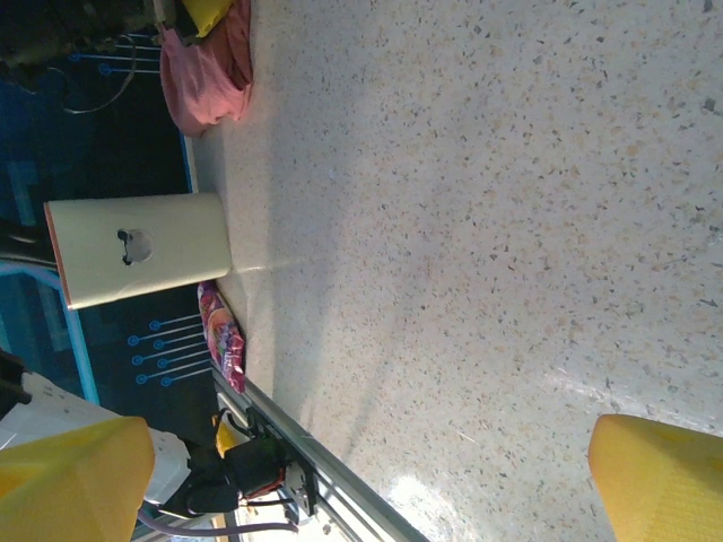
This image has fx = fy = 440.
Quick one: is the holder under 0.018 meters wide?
Nope.
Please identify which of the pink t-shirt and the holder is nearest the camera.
Of the pink t-shirt and the holder, the lower depth value goes to the pink t-shirt.
